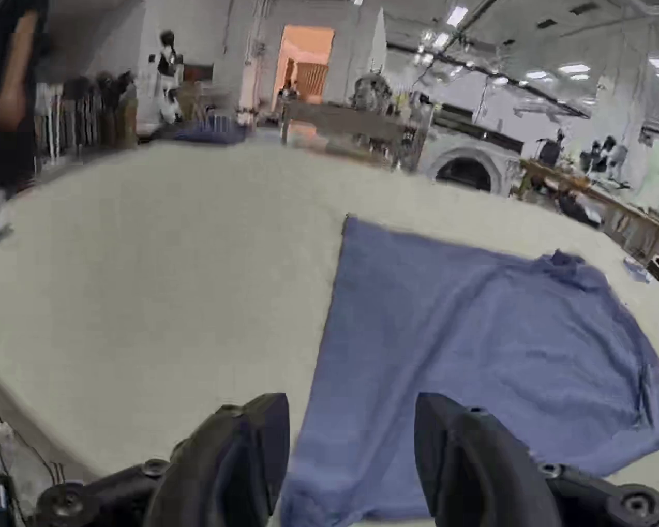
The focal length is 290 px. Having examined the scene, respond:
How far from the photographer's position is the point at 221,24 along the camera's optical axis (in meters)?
4.568

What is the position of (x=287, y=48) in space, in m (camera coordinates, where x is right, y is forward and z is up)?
(-0.993, 5.391, 4.759)

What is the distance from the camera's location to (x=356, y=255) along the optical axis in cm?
45.4

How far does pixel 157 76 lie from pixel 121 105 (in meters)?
1.258

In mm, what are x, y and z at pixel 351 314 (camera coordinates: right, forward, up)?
(26, 346, -60)

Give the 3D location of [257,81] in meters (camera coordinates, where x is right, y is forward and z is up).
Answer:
(-1.658, 5.671, 4.044)

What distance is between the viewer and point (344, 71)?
5.447 m

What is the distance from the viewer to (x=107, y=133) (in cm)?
348.1

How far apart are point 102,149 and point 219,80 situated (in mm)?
2996

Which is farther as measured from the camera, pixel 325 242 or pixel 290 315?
pixel 325 242

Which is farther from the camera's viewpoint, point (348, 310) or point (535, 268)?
point (535, 268)

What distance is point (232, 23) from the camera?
14.924 ft

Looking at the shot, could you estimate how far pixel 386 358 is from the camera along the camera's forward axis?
0.299 m

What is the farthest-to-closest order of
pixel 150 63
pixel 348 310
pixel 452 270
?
pixel 150 63 > pixel 452 270 > pixel 348 310

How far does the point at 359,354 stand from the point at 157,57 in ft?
13.245

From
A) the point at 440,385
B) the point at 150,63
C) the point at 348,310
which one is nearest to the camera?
the point at 440,385

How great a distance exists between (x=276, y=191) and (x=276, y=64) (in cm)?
653.5

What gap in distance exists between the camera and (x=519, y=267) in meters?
0.512

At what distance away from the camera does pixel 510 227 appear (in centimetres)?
74.9

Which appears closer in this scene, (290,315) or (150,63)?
(290,315)

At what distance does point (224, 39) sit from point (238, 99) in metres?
1.425

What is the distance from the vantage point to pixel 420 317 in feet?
1.168

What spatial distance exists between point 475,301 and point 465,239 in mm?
241
